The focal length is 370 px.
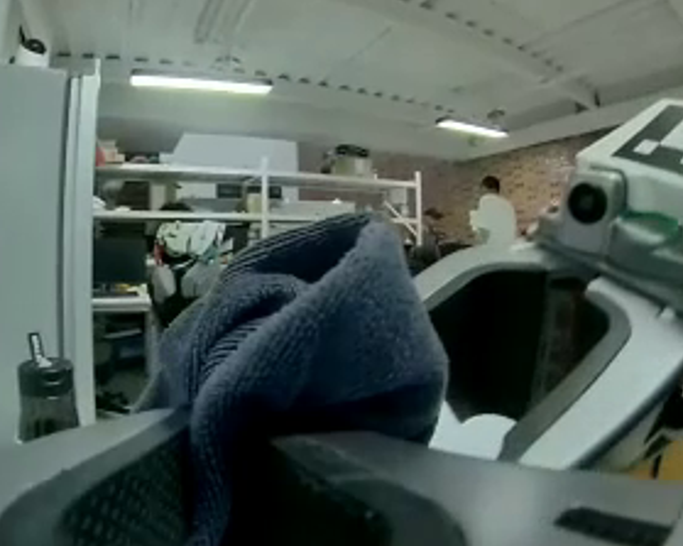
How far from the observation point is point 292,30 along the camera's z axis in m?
2.67

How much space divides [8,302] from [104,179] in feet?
10.82

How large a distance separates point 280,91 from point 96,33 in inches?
76.19

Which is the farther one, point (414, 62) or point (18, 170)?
point (414, 62)

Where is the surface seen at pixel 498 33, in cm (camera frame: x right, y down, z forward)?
(147.5, -197.3, 290.4)

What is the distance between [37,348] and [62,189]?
292mm

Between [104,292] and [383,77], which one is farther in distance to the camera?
[383,77]

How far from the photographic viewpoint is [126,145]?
3637 millimetres

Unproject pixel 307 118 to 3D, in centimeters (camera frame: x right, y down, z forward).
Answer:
(-32.3, -174.6, 401.8)

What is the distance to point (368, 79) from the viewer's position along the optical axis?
147.72 inches

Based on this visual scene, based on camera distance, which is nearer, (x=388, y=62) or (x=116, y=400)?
(x=116, y=400)

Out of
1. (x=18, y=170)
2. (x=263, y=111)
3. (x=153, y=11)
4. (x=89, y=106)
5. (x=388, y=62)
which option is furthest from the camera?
(x=263, y=111)

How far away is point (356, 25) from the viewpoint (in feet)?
8.83

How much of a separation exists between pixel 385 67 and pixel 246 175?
1.78m

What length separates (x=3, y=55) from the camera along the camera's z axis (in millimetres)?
786

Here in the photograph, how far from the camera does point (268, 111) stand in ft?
12.36

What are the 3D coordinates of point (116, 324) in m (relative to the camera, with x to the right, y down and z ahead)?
(-1.878, 0.490, 2.751)

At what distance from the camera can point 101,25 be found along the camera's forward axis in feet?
6.84

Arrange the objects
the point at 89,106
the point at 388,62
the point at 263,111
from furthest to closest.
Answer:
the point at 263,111 > the point at 388,62 > the point at 89,106

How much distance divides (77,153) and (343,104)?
390.3cm

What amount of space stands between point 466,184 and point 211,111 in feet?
12.92

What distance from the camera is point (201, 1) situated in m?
2.10

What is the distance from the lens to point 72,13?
1827 millimetres
